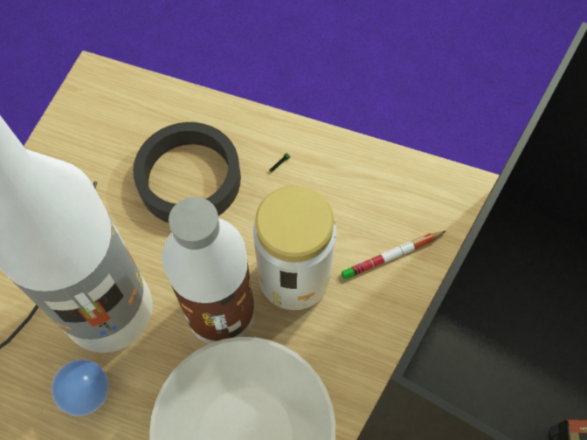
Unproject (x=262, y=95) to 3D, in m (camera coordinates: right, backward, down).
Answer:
(-0.067, -1.489, -0.267)

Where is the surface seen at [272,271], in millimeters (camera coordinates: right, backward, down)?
(-15, -514, 39)

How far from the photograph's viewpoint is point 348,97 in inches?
58.53

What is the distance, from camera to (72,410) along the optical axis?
0.52 meters

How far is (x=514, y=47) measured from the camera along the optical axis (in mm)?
1544

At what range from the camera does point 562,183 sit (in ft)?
1.88

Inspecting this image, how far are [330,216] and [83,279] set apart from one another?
0.17 metres

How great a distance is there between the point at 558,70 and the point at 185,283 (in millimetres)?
267

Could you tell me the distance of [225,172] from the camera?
2.114 ft

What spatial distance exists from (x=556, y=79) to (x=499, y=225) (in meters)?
0.22

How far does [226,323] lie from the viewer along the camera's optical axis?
52.3 centimetres

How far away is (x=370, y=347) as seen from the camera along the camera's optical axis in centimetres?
57.3

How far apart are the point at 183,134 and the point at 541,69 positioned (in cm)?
111.2

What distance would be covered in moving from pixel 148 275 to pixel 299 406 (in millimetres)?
173

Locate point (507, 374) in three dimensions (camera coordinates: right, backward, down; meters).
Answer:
(0.170, -0.561, 0.124)

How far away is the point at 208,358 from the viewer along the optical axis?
0.54 m

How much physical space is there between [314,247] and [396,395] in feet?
0.48

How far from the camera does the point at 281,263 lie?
0.50 m
